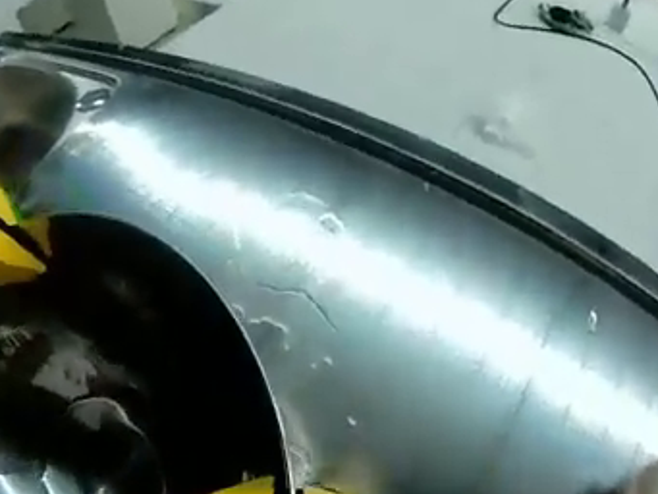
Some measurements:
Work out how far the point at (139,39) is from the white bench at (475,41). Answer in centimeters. 189.8
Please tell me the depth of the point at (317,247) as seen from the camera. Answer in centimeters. 23.2
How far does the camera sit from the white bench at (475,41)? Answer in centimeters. 44.0
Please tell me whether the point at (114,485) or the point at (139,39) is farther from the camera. point at (139,39)
